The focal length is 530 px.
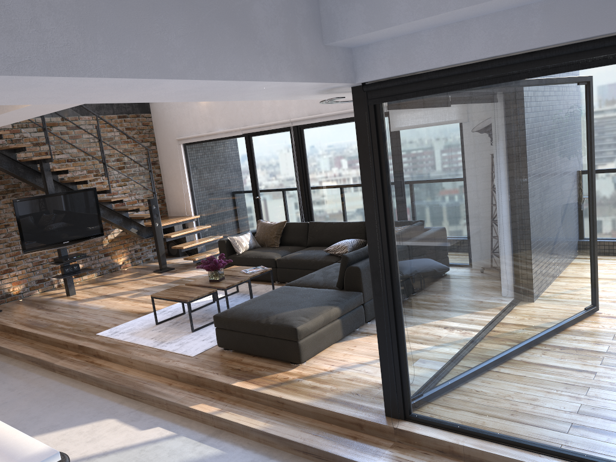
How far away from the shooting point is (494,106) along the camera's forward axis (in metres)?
2.63

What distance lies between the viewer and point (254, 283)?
7.27 metres

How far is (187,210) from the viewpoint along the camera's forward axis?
9.77 metres

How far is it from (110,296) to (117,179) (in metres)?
1.87

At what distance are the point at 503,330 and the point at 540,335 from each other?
19 centimetres

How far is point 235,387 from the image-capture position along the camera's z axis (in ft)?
13.6

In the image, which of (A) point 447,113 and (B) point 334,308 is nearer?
(A) point 447,113

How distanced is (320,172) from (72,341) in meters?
4.04

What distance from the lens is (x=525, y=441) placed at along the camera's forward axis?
9.53 ft

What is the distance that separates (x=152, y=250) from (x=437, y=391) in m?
7.67

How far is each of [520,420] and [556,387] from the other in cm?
30

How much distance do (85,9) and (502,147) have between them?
1948 millimetres

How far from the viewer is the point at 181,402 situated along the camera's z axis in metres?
4.19

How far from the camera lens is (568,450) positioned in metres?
2.77

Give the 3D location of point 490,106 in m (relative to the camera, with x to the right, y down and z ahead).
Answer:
(0.90, -0.66, 2.64)

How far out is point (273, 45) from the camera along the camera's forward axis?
2.37 meters

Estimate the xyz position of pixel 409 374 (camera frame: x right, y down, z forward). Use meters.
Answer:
(0.63, 0.83, 3.28)

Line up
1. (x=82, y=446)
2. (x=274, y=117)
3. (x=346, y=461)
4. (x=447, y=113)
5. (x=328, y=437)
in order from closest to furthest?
(x=447, y=113), (x=346, y=461), (x=328, y=437), (x=82, y=446), (x=274, y=117)

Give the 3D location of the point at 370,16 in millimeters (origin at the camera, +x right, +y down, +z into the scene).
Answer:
(291, -1032, 2472)

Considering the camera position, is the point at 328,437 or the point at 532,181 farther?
the point at 328,437

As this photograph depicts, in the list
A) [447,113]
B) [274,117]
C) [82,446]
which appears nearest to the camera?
[447,113]

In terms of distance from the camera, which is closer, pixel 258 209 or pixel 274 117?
pixel 274 117

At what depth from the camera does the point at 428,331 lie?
3.13m
